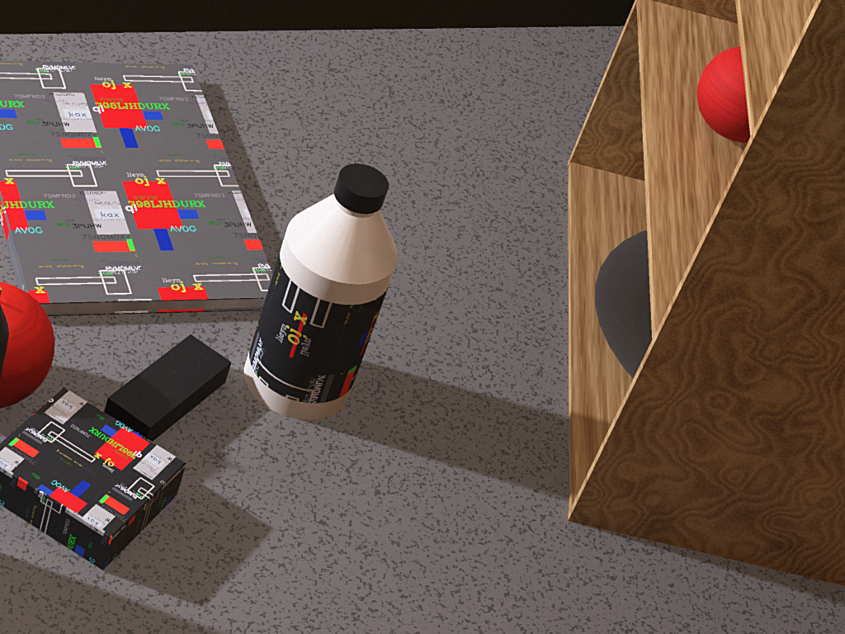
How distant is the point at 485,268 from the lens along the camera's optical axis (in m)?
1.457

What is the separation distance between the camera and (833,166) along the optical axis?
3.635 feet

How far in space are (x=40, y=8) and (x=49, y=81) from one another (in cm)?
49.0

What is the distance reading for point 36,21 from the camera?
1.930 meters

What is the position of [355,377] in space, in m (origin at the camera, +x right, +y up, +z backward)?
(-0.042, -0.038, -1.305)

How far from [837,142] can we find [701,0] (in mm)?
394

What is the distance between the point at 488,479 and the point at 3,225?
13.89 inches

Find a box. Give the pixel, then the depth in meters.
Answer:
(85, 477), 1.175 meters

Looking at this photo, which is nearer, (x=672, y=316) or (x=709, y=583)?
(x=672, y=316)

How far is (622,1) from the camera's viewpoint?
2.207 metres

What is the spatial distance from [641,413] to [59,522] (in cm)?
34.4

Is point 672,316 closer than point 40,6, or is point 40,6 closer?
point 672,316

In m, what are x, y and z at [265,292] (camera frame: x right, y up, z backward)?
(-0.102, 0.016, -1.357)

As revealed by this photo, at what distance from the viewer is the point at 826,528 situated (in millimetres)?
1291

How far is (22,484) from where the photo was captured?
1.162 m

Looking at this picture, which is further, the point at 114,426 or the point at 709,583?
the point at 709,583

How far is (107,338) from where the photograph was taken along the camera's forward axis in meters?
1.303

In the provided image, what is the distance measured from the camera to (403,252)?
1.445 meters
